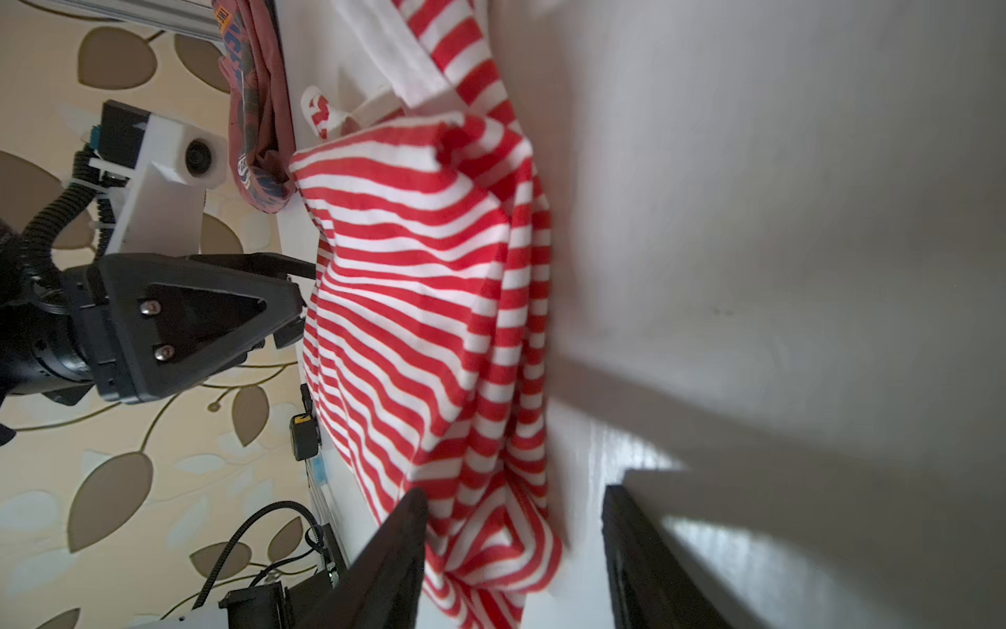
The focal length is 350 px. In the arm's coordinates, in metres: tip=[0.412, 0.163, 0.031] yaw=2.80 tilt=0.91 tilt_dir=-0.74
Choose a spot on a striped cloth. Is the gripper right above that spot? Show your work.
Striped cloth: at (445, 250)
Where the gripper would land: (567, 471)
Error right in the picture ≈ -0.025 m
Error up in the picture ≈ 0.063 m
Picture right, in the arm's axes = (cos(yaw), sin(yaw)) = (cos(2.80), sin(2.80)) = (-0.942, 0.335)
Picture up, in the arm's axes = (-sin(yaw), cos(yaw)) = (-0.335, -0.942)
Move = error right × picture right + error up × picture up = -0.025 × (-0.942, 0.335) + 0.063 × (-0.335, -0.942) = (0.002, -0.068) m
Target = tip + move = (0.412, 0.163) + (0.002, -0.068) = (0.414, 0.095) m
Distance to move = √(0.002² + (-0.068)²) = 0.068 m
Lined up (within 0.02 m)? 0.068 ≥ 0.02, so no
